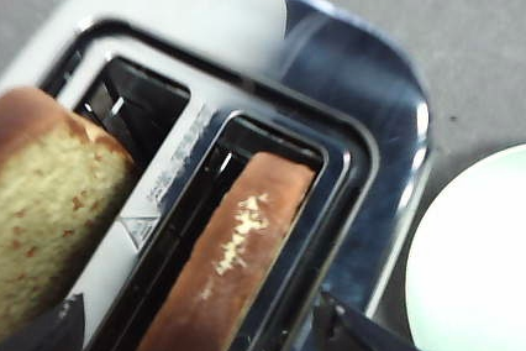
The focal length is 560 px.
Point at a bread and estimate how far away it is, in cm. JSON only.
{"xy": [184, 345], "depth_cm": 14.8}
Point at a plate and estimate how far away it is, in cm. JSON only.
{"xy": [496, 258], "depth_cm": 34.3}
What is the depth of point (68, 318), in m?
0.115
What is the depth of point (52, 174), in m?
0.182
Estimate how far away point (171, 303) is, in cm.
15.5
